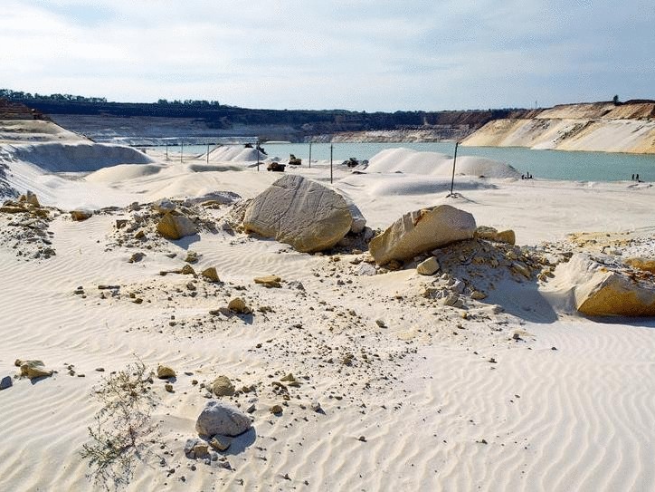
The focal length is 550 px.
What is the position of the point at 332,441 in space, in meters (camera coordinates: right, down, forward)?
(0.04, 1.47, 4.16)

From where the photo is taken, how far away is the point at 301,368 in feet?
17.9

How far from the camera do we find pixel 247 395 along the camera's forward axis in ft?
15.1

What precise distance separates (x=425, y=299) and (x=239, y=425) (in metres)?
4.45

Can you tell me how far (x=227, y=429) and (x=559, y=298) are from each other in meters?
5.86

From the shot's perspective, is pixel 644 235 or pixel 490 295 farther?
pixel 644 235

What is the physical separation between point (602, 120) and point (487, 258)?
63.3m

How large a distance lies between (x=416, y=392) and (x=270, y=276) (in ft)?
14.4

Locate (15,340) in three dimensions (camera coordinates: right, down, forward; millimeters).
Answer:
(-3434, 1037, 5977)

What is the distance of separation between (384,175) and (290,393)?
25.5 meters

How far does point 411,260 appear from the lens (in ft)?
31.1

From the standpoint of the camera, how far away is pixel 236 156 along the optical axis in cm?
4327

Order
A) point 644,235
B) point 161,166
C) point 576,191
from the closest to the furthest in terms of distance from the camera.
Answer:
point 644,235
point 576,191
point 161,166

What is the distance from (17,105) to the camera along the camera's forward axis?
156 feet

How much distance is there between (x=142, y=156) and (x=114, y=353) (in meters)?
36.3

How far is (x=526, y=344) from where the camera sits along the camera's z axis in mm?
6771

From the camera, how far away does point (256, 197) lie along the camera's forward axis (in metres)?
12.6

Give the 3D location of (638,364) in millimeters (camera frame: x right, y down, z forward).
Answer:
(3410, 1302, 6206)

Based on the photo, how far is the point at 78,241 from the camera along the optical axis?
10635mm

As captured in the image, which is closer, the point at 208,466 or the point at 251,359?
the point at 208,466

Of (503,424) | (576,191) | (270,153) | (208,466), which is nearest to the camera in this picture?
(208,466)

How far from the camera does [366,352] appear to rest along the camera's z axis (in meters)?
6.08

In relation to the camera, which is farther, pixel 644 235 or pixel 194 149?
pixel 194 149
